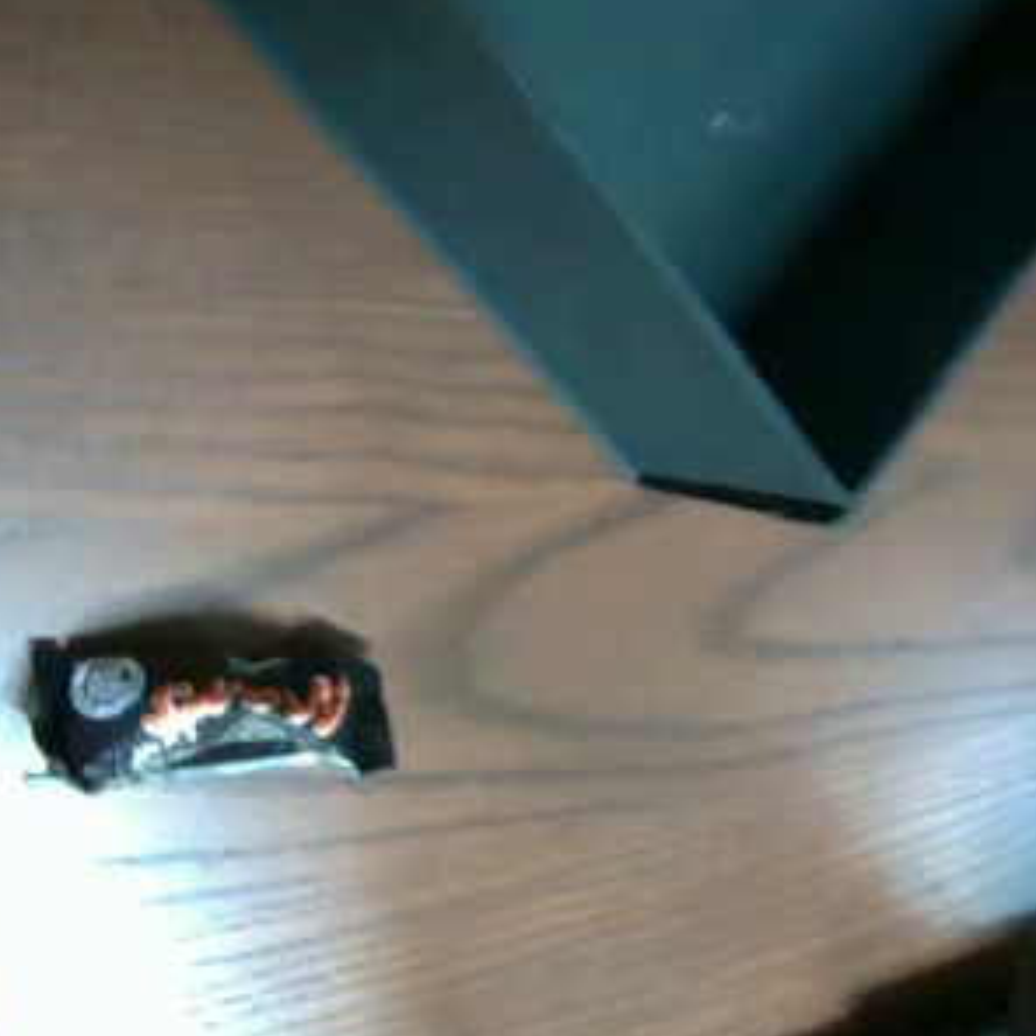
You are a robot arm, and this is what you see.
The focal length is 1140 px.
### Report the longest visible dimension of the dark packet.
7.8 centimetres

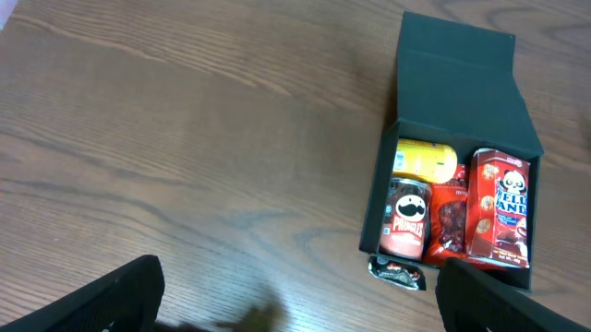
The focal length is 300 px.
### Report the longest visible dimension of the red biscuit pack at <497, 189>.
14.7 centimetres

